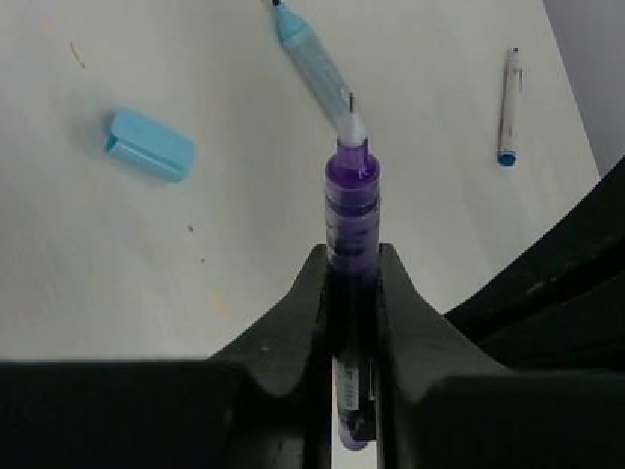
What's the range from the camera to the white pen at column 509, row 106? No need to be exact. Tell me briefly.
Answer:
Roughly 0.57 m from the viewpoint.
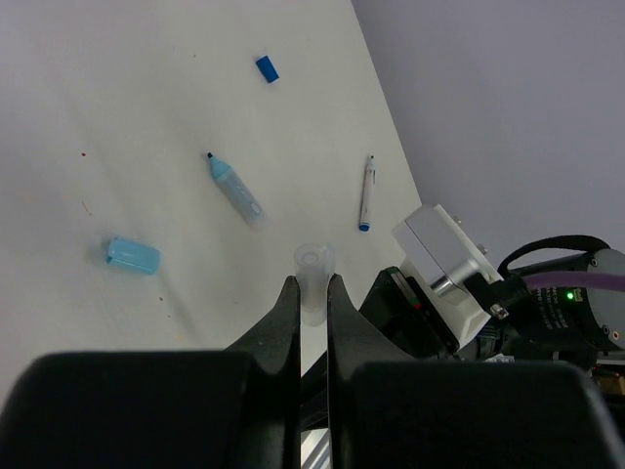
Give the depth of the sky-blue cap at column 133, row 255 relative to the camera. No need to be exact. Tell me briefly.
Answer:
Approximately 0.31 m.
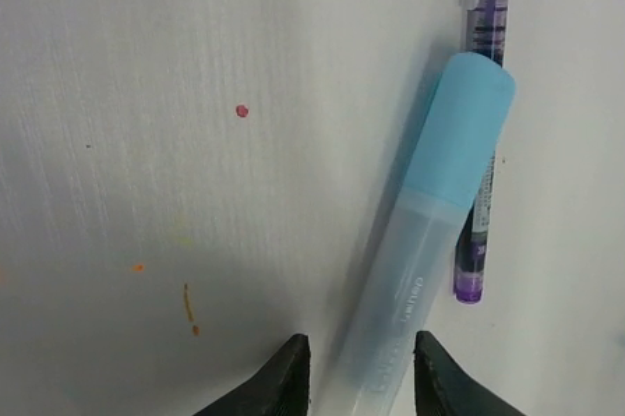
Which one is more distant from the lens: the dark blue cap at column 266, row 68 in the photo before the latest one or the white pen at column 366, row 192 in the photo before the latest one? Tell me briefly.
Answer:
I think the white pen.
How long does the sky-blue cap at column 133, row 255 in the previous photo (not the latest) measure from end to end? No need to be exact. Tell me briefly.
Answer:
Approximately 0.04 m.
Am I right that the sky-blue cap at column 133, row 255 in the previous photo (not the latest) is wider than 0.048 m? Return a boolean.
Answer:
False
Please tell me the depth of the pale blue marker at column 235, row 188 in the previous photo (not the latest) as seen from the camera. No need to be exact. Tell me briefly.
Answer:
Close to 0.41 m.
